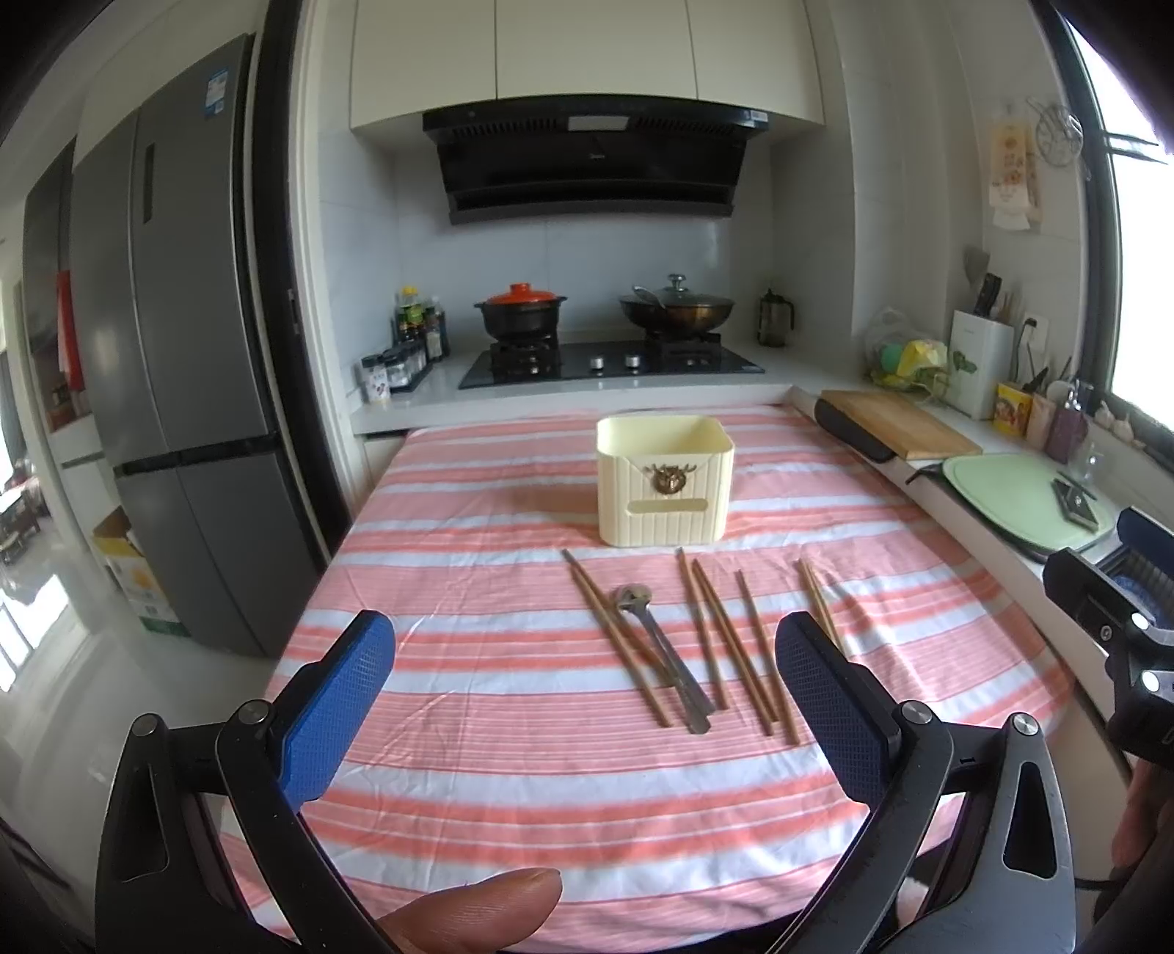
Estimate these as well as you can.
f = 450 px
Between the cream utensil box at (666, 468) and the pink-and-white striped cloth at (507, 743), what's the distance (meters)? Approx. 0.328 meters.
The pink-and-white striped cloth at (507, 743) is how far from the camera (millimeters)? Approx. 321 millimeters.
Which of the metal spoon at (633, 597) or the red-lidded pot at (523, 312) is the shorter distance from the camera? The metal spoon.
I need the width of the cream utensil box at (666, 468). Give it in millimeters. Approx. 156 millimeters.
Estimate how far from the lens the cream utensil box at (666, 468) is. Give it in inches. Approx. 19.7 inches.
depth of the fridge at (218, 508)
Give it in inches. Approx. 36.7 inches.
